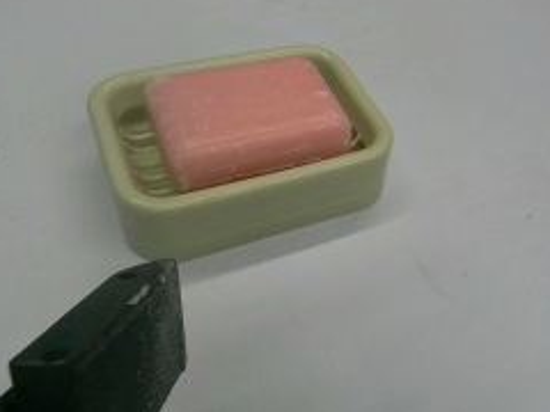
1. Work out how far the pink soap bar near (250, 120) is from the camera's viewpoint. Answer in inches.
7.9 inches
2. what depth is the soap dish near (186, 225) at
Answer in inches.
7.6 inches
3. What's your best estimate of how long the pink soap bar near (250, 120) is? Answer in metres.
0.074 metres
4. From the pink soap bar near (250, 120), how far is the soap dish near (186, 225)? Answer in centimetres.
4.9 centimetres
